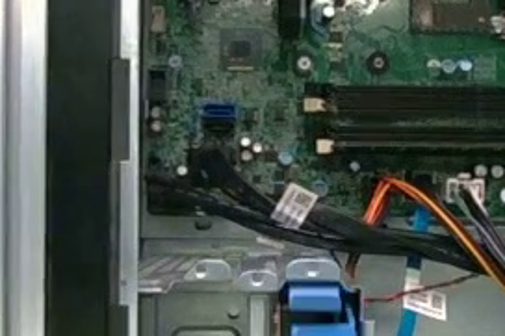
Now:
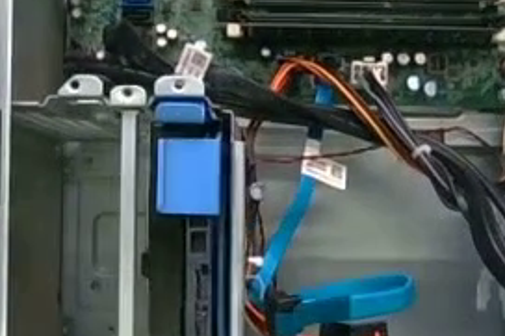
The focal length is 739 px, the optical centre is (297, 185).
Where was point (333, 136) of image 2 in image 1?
[433, 266]
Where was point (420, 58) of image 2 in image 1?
out of view
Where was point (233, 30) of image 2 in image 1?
[323, 147]
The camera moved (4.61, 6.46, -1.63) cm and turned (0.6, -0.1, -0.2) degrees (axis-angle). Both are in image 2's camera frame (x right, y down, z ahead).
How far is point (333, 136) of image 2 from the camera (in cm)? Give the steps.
Match in image 1: (433, 266)
Lens distortion: small
With the camera's turn undone = (433, 266) rotated by (-0.6, 0.1, 0.2) degrees = (434, 274)
Shift in y = 274 - 136 = 138 px
Pixels from centre = 274 - 185 = 89 px
Depth = (focal length · move down - pixels from centre · move ahead) / shift = (739 · 6.46 - 89 · (-1.63)) / 138 = (4773.94 - (-145.07)) / 138 = 4919.01 / 138 = 35.6 cm
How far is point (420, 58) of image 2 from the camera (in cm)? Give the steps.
Match in image 1: out of view, so can't triangulate
Depth ≈ 39.3 cm
